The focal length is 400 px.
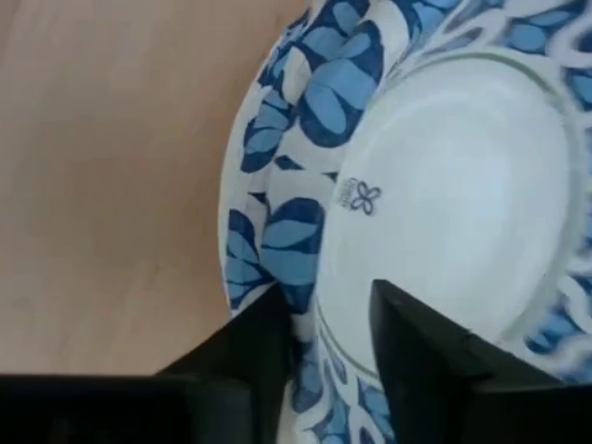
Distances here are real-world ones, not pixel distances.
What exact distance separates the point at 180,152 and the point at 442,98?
10.0 cm

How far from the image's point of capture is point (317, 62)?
0.102 m

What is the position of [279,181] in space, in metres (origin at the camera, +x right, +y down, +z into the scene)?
(-0.004, -0.009, 0.095)

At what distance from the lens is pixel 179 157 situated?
14.8 cm

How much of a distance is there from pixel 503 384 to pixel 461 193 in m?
0.121

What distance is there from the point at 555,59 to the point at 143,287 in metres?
0.182

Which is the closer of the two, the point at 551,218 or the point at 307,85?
the point at 307,85

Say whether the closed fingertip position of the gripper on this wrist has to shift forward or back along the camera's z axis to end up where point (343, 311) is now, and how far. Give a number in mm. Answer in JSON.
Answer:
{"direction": "forward", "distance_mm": 34}

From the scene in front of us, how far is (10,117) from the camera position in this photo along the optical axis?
0.403 feet

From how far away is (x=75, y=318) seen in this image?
14.0 cm

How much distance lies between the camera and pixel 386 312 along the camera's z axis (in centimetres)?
8.6

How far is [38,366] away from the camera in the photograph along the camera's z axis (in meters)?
0.137

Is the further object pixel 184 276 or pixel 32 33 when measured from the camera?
pixel 184 276

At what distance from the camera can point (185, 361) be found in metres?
0.063

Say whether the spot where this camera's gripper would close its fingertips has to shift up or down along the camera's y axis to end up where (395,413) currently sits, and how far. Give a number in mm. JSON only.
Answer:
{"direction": "down", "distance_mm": 20}

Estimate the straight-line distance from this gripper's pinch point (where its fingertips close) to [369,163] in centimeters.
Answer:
5.7

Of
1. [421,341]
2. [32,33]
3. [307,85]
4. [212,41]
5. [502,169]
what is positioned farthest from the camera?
[502,169]

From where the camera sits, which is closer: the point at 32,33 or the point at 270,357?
the point at 270,357

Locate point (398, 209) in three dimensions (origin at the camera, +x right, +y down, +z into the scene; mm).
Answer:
(40, -5, 155)

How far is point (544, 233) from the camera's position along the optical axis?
18.1cm

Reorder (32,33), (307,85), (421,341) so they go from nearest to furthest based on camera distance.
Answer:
(421,341)
(307,85)
(32,33)

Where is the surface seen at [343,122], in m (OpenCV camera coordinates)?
(0.011, -0.023, 0.093)

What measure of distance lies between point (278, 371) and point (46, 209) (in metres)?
0.098

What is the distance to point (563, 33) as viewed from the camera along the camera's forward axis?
152mm

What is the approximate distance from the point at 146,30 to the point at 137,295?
95 millimetres

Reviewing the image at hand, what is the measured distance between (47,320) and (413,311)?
0.123 meters

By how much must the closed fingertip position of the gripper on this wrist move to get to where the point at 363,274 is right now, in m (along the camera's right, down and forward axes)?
(0.016, 0.000, 0.040)
